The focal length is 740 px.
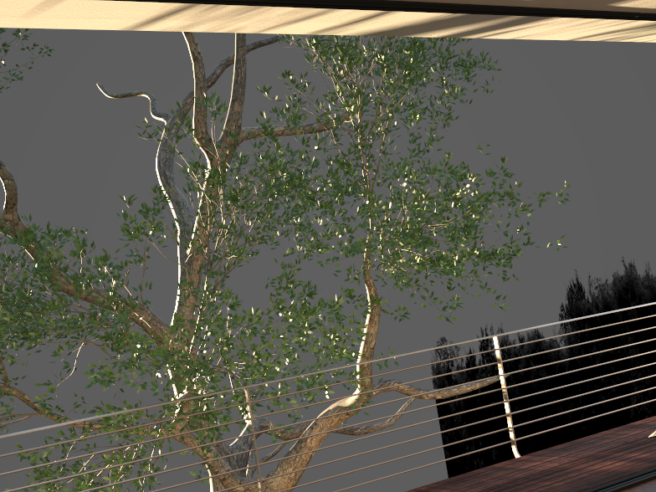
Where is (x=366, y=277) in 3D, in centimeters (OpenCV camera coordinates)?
(48, 40, 932)

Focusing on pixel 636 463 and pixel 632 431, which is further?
pixel 632 431

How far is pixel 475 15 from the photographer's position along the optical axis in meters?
3.87

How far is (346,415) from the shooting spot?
423 inches

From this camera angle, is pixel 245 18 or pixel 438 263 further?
pixel 438 263

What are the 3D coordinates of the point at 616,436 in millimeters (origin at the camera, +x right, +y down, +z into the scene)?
(1846, 1221, 4640)

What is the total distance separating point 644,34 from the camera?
481cm

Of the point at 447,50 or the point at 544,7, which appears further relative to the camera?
the point at 447,50

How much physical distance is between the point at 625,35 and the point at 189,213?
9467 millimetres

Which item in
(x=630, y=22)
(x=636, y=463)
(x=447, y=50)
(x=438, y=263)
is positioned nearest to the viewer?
(x=636, y=463)

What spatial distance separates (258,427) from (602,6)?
1060cm

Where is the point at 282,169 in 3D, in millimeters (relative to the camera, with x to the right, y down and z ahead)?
(-460, -782, 7591)

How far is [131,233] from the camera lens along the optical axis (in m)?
7.26

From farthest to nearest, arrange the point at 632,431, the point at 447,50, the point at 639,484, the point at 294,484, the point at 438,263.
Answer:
the point at 294,484
the point at 447,50
the point at 438,263
the point at 632,431
the point at 639,484

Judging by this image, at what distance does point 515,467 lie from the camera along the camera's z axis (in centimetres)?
433

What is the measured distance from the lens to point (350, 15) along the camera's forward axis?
146 inches

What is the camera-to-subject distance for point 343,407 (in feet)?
35.3

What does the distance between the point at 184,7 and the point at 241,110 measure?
8.39 metres

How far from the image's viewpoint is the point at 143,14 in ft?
11.2

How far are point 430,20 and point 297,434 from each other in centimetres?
1078

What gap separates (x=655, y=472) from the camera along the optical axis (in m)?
3.74

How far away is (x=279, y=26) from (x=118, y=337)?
462 cm

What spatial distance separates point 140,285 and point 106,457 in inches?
70.1
